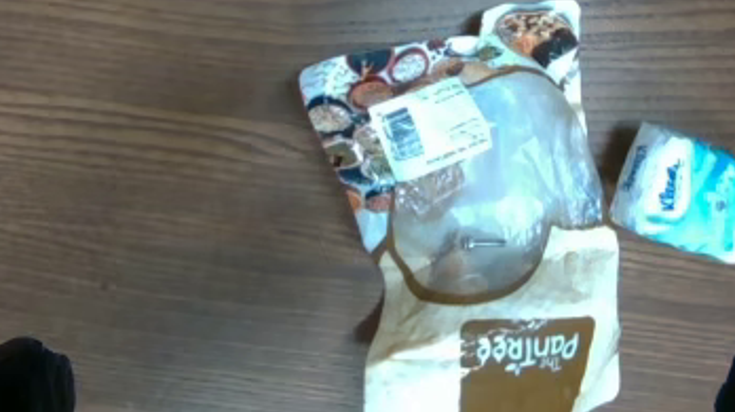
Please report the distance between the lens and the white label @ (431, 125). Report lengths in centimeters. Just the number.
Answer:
31.6
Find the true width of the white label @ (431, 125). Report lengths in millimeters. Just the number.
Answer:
47
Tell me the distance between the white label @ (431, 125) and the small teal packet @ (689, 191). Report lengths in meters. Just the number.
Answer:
0.132
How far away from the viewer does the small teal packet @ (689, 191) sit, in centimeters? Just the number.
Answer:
33.3
